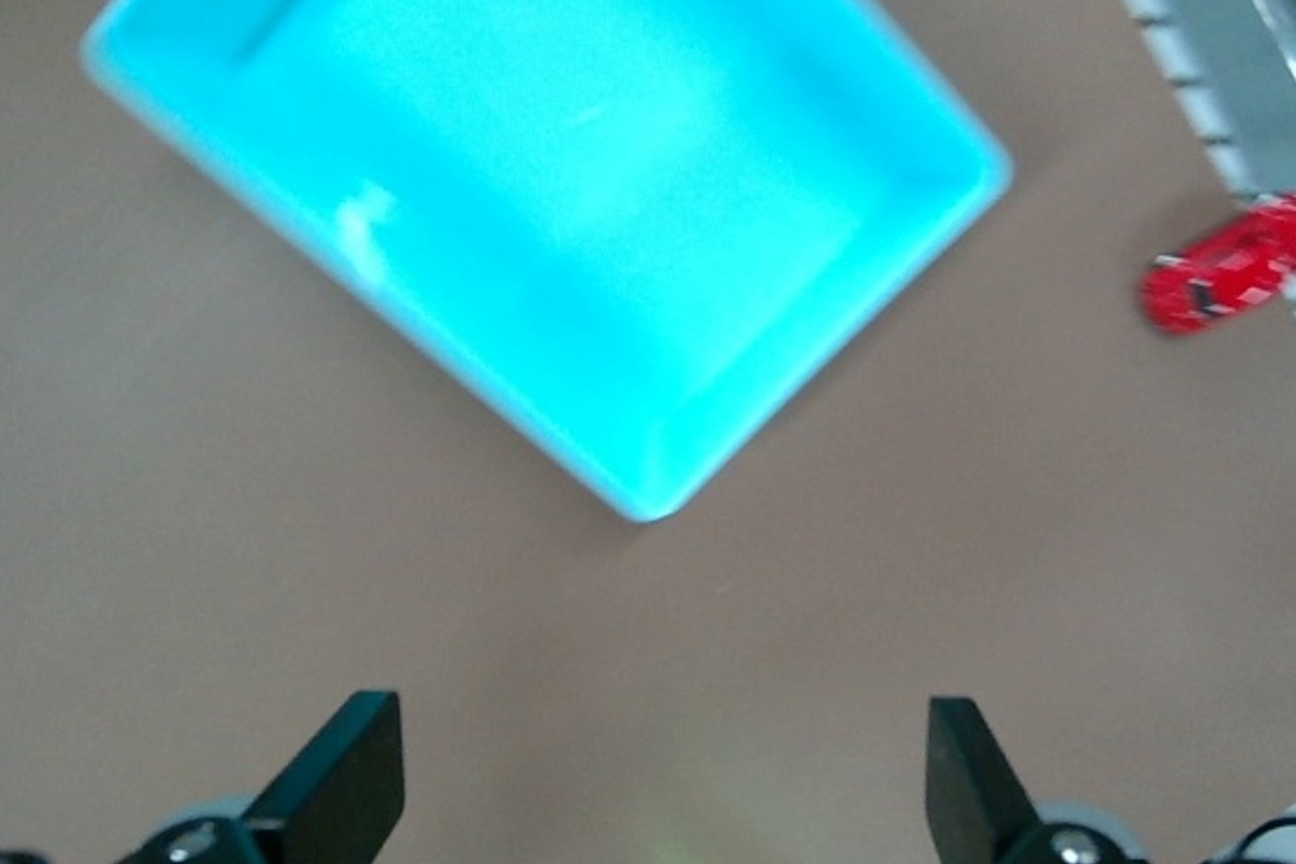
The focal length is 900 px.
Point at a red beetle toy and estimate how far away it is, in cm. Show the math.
Pixel: (1229, 270)
Opposite edges: (1212, 232), (1258, 305)
Size in pixels = √((1258 − 1212)² + (305 − 232)²) = 86 px
True size ≈ 4.9 cm
Depth = focal length × true size / size in pixels = 900 × 4.9 / 86 = 51.3 cm
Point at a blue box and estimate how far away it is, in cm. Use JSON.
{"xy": [553, 84], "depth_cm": 47.8}
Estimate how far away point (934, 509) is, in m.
0.570
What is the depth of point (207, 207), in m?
0.484
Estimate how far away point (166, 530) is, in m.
0.533
